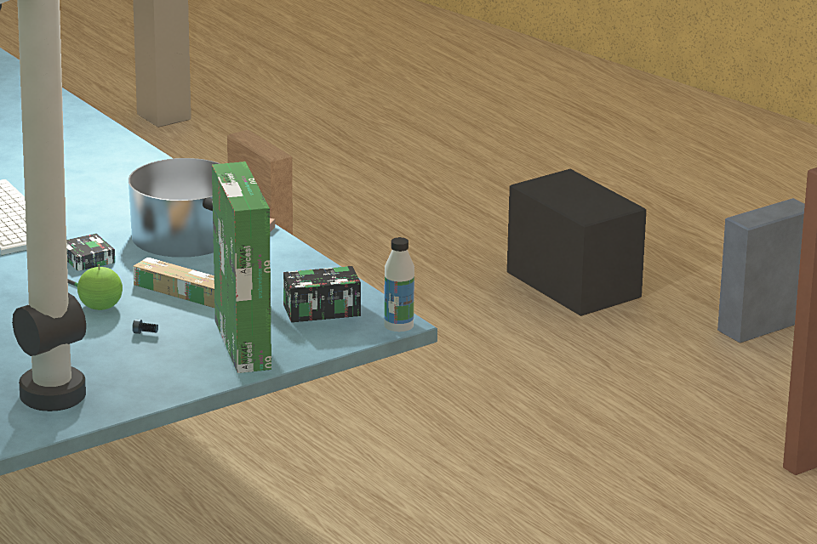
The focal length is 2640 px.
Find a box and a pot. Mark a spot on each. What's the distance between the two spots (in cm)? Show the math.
Box: at (242, 266), depth ≈ 435.0 cm
Pot: at (173, 207), depth ≈ 480.1 cm
Difference in the image plane ≈ 18.8 cm
Depth difference = 480.1 − 435.0 = 45.1 cm
Distance = √(difference in the image plane² + depth difference²) = √(18.8² + 45.1²) = 48.9 cm
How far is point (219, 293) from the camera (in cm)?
452.6
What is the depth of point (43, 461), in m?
4.208
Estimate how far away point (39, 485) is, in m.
5.649
